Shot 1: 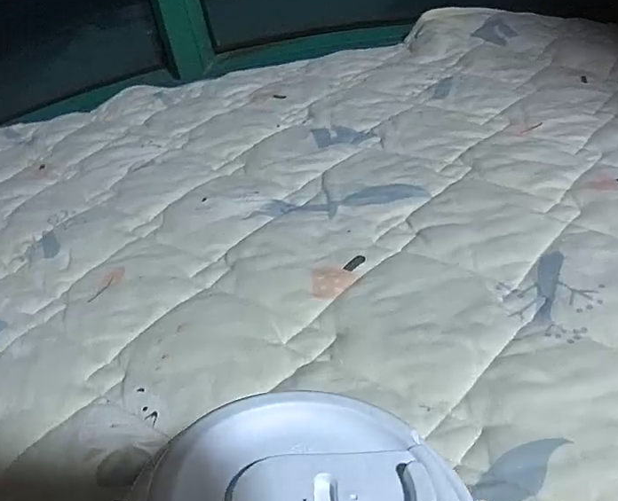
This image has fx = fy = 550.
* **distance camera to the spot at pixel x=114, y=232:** 33.7 centimeters
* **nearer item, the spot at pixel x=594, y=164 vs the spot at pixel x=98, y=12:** the spot at pixel x=594, y=164
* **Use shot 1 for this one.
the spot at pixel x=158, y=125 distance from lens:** 47.1 centimeters
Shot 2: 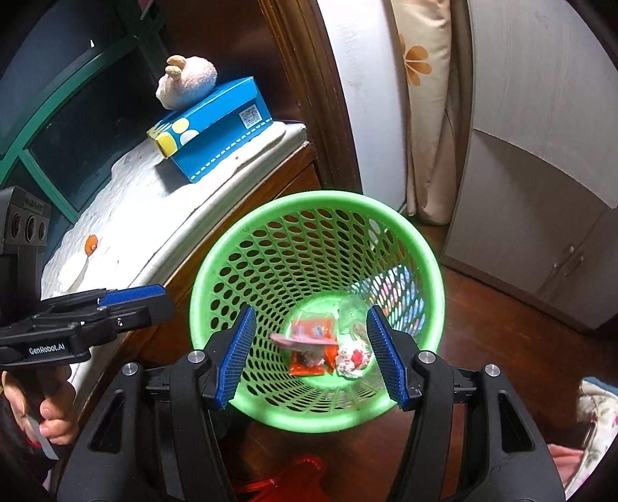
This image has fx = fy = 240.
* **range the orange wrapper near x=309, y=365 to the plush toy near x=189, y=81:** 49.0 centimeters
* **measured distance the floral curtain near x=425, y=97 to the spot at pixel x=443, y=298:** 46.9 centimeters
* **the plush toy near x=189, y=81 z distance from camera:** 22.7 centimeters
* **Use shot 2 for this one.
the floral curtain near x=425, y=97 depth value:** 41.3 centimeters
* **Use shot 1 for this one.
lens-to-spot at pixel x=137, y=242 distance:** 32.2 centimeters
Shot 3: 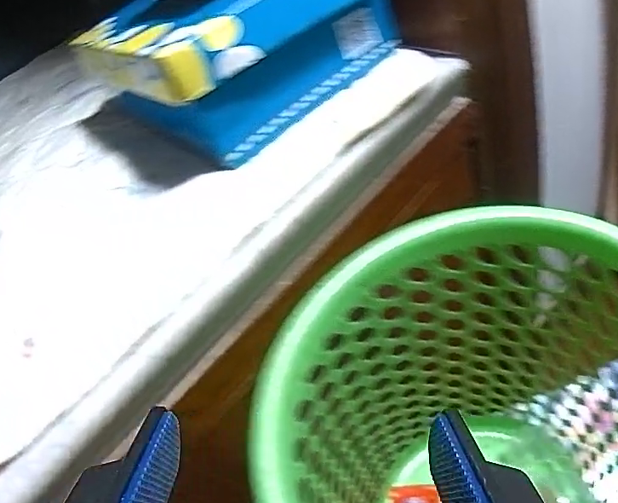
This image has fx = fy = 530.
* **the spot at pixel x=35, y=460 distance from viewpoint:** 22.0 centimeters
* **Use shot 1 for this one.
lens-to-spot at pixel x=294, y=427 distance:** 13.7 centimeters
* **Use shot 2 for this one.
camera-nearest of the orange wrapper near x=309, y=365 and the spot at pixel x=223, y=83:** the spot at pixel x=223, y=83
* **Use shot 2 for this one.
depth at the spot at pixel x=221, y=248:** 28.2 centimeters
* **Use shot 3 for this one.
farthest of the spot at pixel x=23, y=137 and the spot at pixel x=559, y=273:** the spot at pixel x=23, y=137
